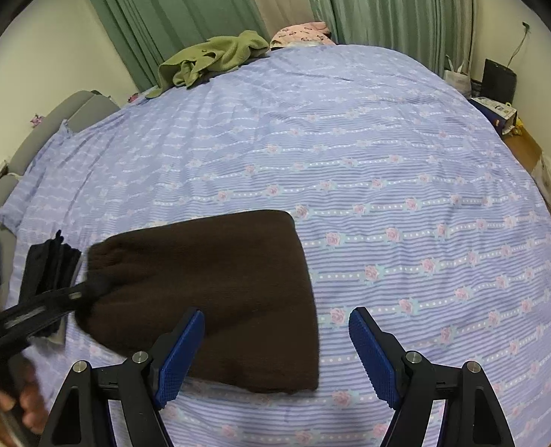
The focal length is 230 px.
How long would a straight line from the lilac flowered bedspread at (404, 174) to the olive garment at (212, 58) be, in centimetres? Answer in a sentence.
The vector from the lilac flowered bedspread at (404, 174) to the olive garment at (212, 58) has a length of 100.6 cm.
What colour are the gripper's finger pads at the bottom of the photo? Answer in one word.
Blue
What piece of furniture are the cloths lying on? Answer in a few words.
A bed
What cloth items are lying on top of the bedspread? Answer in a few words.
Dark brown cloth, green cloth, pink cloth
